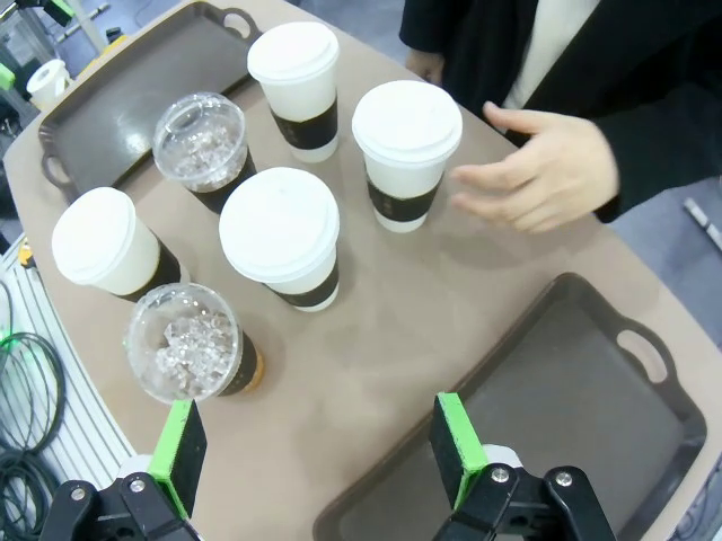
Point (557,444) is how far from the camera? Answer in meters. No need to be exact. Measured from the camera, point (557,444) is 0.37 meters away.
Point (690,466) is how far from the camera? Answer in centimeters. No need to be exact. From the lens, point (690,466) is about 32 centimeters away.
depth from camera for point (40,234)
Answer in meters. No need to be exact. The camera sees point (40,234) at a depth of 0.48 meters.
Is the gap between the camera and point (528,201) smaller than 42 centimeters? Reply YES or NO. YES
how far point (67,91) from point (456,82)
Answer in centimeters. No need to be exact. The direct distance between point (67,91) and point (456,82) works out to 68 centimeters.
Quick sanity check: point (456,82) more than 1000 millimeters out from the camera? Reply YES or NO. NO
